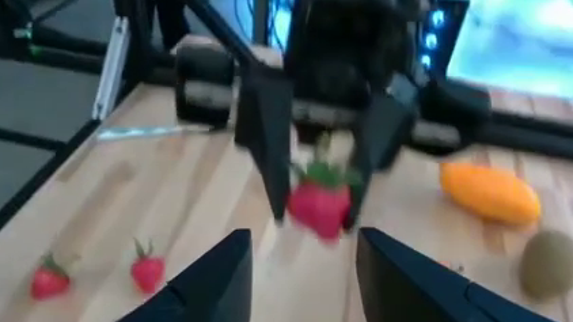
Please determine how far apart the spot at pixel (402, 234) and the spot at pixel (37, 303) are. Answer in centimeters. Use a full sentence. From the spot at pixel (402, 234) to the spot at pixel (37, 303) it is 38.0 centimeters.
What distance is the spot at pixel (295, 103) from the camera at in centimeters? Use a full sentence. The distance between the camera and the spot at pixel (295, 103) comes out to 27.0 centimeters.
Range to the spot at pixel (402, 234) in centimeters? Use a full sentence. The depth of the spot at pixel (402, 234) is 49.8 centimeters.
